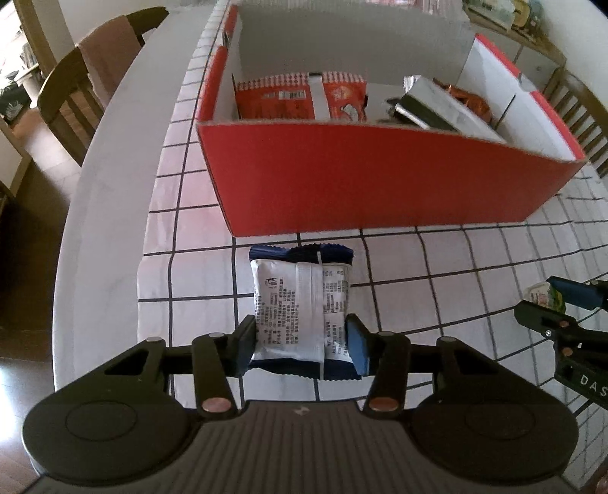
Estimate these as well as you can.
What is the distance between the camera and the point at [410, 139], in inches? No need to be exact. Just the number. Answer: 5
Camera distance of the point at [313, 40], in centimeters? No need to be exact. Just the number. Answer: 24
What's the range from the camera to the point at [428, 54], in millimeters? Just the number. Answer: 252
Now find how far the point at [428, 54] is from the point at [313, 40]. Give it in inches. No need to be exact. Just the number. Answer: 5
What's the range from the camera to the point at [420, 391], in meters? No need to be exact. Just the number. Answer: 0.17
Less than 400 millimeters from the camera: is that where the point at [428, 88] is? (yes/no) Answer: Yes
